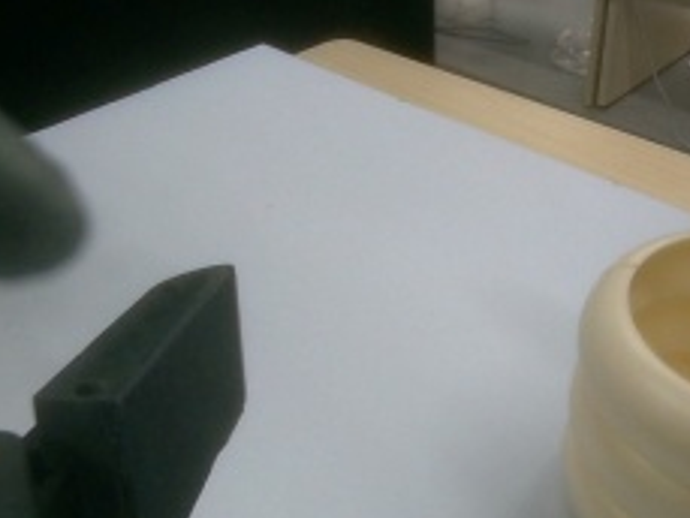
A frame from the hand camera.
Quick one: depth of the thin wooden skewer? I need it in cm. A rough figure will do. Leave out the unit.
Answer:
no thin wooden skewer visible
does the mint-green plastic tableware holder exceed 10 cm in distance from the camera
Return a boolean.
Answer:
not in view
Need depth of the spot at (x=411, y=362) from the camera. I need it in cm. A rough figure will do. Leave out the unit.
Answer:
32
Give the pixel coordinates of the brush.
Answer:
brush not found
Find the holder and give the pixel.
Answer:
(x=670, y=483)
